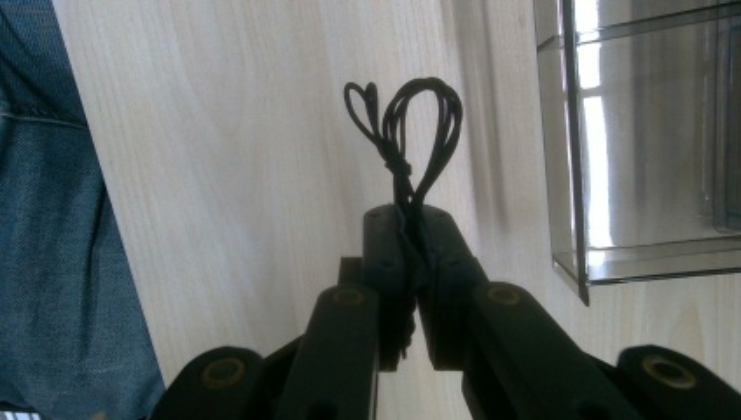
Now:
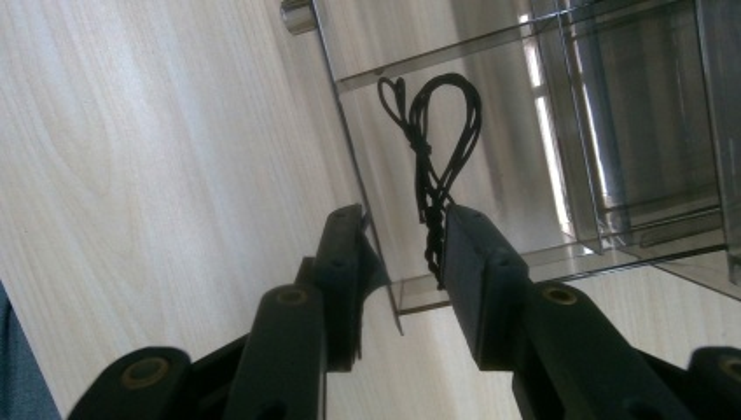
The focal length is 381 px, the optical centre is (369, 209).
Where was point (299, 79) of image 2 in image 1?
[458, 35]
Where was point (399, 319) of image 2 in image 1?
hidden
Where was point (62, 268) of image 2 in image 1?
[176, 203]
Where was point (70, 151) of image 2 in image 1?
[205, 82]
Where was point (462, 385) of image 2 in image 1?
hidden
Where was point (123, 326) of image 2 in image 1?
[230, 270]
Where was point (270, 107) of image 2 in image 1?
[422, 61]
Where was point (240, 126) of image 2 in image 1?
[387, 77]
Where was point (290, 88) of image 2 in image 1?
[447, 43]
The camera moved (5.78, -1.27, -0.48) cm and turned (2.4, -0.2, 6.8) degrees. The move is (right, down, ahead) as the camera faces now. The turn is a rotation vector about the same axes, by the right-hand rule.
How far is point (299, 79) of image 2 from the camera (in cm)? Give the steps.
Match in image 1: (458, 35)
Lens distortion: small
Without the rotation = (458, 35) rotated by (-2.4, 0.2, -6.8) degrees = (438, 45)
Shift in x = 438 − 299 = 139 px
Pixels from centre = 438 − 369 = 69 px
Depth = (focal length × move right − pixels from centre × move ahead) ÷ shift = (381 × 5.78 − 69 × (-0.48)) ÷ 139 = (2202.18 − (-33.12)) ÷ 139 = 2235.3 ÷ 139 = 16.1 cm
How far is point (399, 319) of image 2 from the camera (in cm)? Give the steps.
Match in image 1: hidden, so can't triangulate
Depth ≈ 17.9 cm
